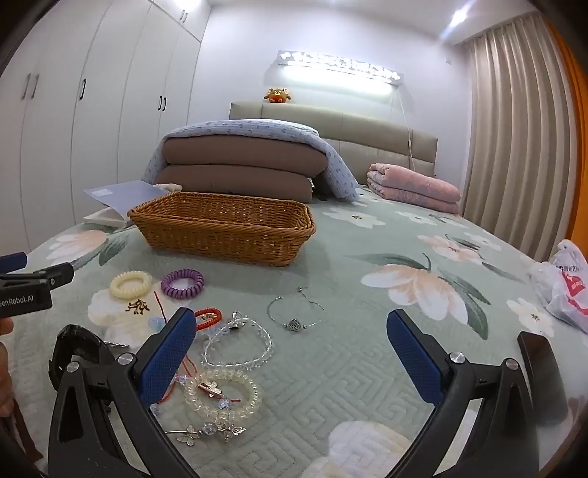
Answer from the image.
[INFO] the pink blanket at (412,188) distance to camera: 123 cm
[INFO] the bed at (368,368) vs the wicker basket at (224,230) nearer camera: the bed
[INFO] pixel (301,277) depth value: 30 cm
